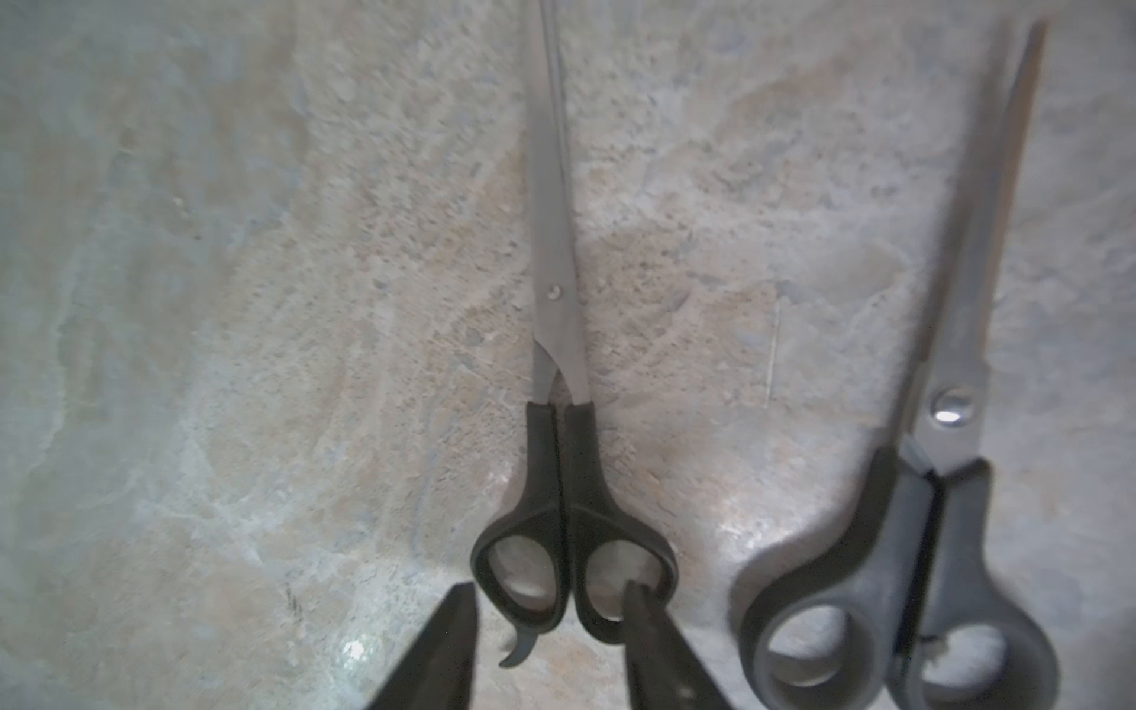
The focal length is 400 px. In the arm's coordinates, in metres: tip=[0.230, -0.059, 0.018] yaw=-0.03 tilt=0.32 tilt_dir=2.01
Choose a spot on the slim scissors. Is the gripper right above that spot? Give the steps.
Slim scissors: pixel (561, 467)
Spot straight below the gripper: (558, 577)
Error right in the image ≈ 0.001 m
Error up in the image ≈ 0.027 m
Image right, in the arm's axes = (cos(yaw), sin(yaw)) = (cos(-0.03), sin(-0.03)) = (1.000, -0.030)
Image up, in the arm's axes = (-sin(yaw), cos(yaw)) = (0.030, 1.000)
Move = error right × image right + error up × image up = 0.001 × (1.000, -0.030) + 0.027 × (0.030, 1.000) = (0.002, 0.027) m
Goal = tip + move = (0.230, -0.059) + (0.002, 0.027) = (0.232, -0.032) m
Distance to move = √(0.002² + 0.027²) = 0.027 m
Lined up (within 0.02 m)? 0.027 ≥ 0.02, so no
